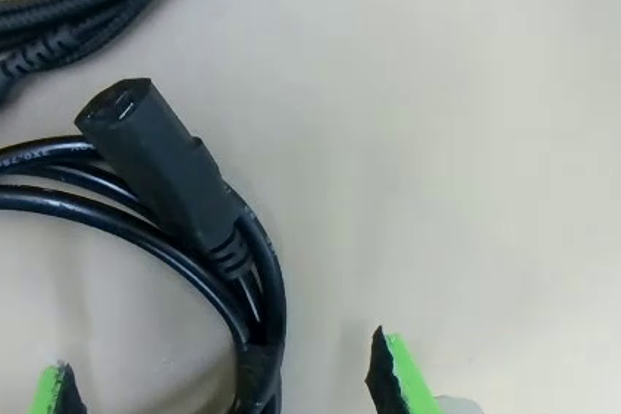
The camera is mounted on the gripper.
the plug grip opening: 0.8 inches.
